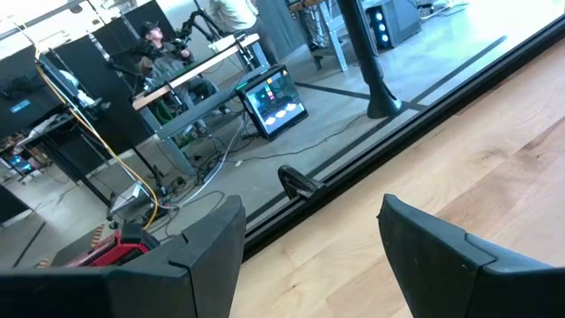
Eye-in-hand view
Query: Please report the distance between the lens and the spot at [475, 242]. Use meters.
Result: ~0.07m.
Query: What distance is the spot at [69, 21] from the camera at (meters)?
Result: ~2.67m.
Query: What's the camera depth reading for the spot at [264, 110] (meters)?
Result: ~2.55m.
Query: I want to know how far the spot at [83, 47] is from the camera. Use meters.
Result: ~2.54m.
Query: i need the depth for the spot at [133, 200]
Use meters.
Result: ~2.61m.
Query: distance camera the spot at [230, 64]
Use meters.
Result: ~2.79m.
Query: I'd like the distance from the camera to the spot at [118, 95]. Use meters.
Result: ~2.75m.
